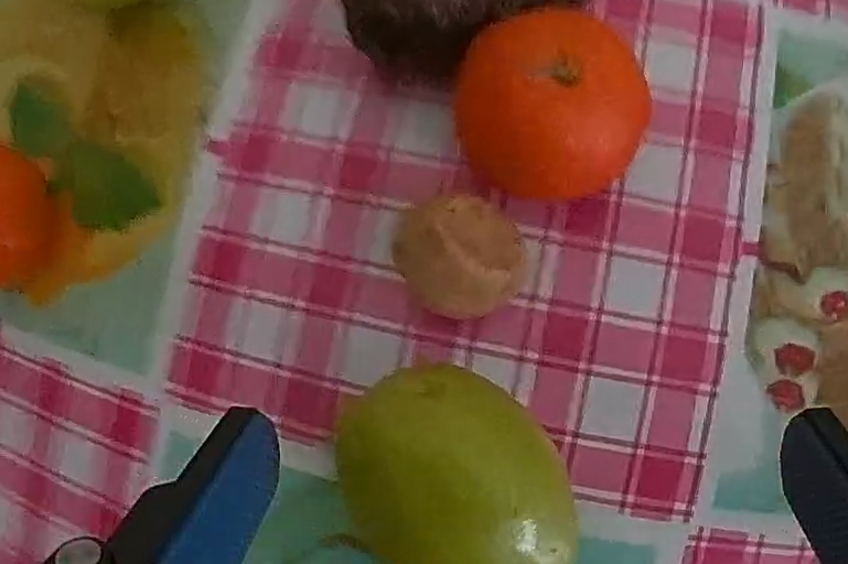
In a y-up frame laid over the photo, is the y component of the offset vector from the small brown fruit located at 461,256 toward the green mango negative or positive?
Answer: negative
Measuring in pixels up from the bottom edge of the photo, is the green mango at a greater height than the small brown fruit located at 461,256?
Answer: no
